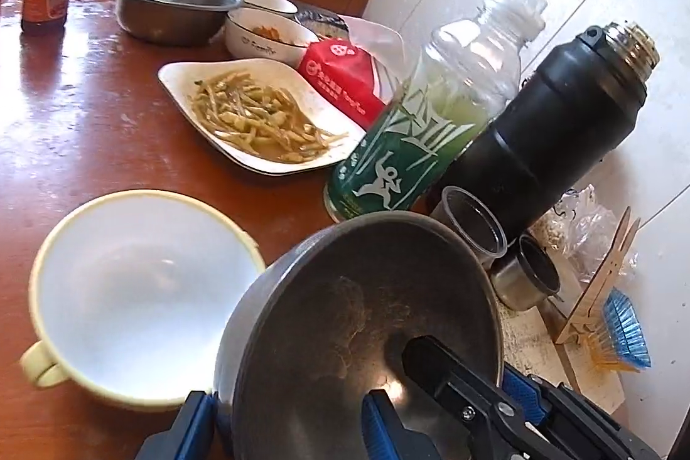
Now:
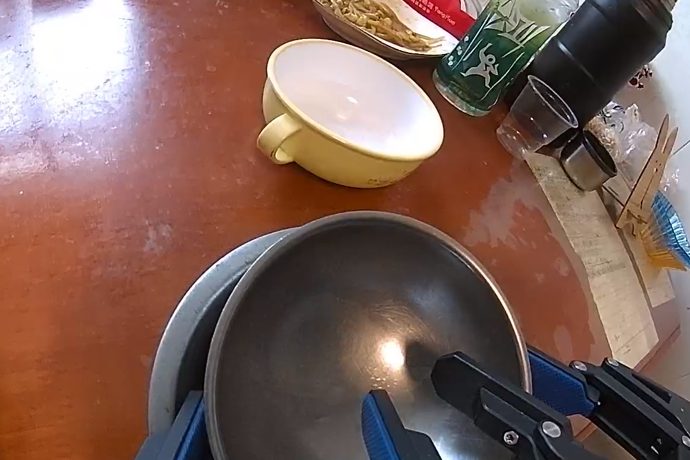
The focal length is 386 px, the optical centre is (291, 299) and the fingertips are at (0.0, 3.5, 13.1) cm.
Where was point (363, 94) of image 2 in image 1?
[181, 256]
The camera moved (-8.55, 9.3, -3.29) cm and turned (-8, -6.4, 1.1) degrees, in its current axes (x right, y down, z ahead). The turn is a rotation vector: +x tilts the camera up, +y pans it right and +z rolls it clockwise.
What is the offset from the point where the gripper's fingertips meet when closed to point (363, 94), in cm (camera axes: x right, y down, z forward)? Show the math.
Same point in image 1: (181, 256)
Lens distortion: too large to triangulate
Estimated depth ≈ 24.0 cm
Right of the camera ≈ 5.0 cm
Down from the camera ≈ -14.4 cm
Offset = (right, down, depth) - fingertips = (5.0, -14.4, 24.0) - (0.0, 3.5, 13.1) = (5.0, -17.9, 10.9) cm
Would the fingertips close on that exact spot? no
